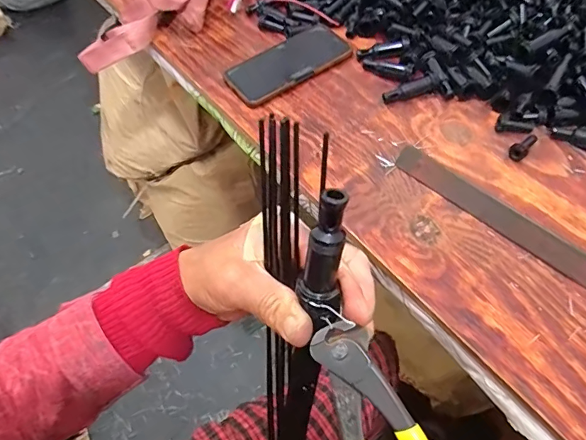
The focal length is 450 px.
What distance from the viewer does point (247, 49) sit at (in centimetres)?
64.0

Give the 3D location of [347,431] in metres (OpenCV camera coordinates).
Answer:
(0.028, 0.110, 0.235)

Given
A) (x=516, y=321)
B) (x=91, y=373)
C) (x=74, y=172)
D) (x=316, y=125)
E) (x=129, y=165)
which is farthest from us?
(x=74, y=172)

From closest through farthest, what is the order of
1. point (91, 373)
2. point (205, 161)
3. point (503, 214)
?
point (91, 373), point (503, 214), point (205, 161)

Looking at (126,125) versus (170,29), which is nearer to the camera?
(170,29)

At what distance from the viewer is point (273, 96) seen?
0.58 metres

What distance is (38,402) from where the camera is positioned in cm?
30.7

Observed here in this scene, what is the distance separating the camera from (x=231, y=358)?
119.1 cm

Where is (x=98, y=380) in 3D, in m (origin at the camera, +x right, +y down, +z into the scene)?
(-0.136, 0.112, 0.316)

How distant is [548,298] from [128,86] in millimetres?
919

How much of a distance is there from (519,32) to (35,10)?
2571 millimetres

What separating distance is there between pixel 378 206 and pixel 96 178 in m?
1.39

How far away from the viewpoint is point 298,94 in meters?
0.58

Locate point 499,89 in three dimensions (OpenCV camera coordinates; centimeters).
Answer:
(24.3, -15.3, 52.9)

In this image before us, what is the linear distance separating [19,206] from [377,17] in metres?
1.46

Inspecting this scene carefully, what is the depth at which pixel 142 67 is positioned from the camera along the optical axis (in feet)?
3.17

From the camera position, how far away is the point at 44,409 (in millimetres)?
309

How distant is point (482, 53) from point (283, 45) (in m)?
0.26

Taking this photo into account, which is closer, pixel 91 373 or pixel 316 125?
pixel 91 373

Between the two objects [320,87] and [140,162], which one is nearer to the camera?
[320,87]

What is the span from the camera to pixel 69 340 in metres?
0.31

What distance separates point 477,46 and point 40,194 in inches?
61.14

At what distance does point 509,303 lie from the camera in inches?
15.86
